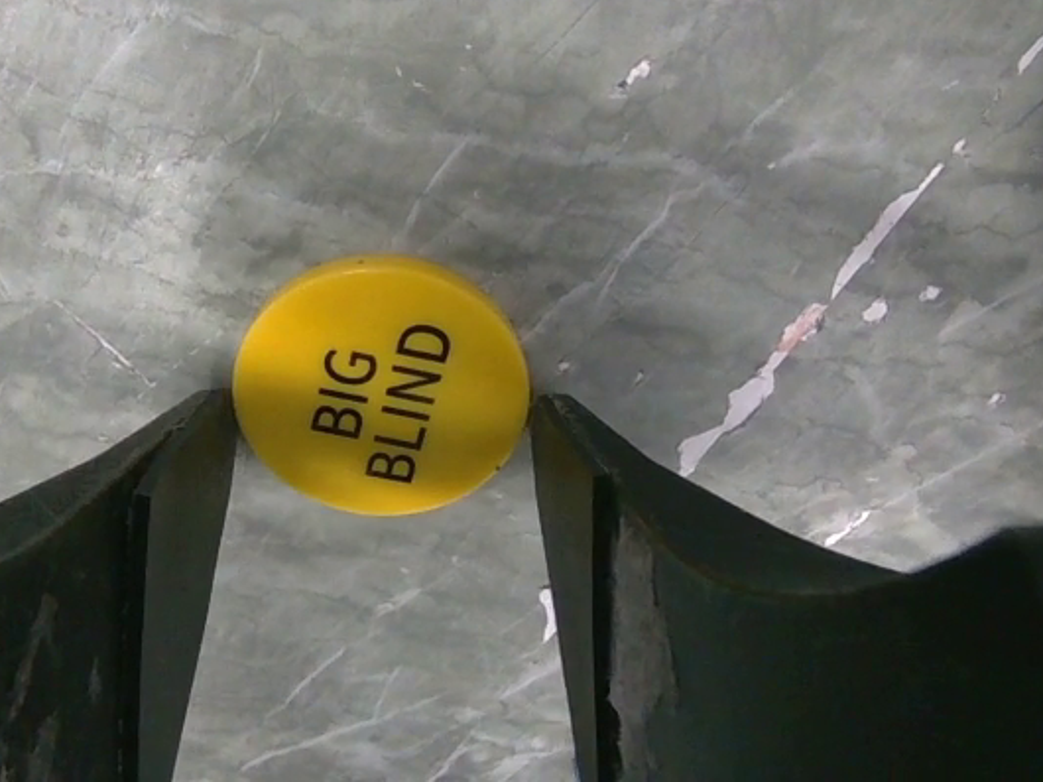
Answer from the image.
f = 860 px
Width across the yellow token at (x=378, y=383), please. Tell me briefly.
About 49 mm.

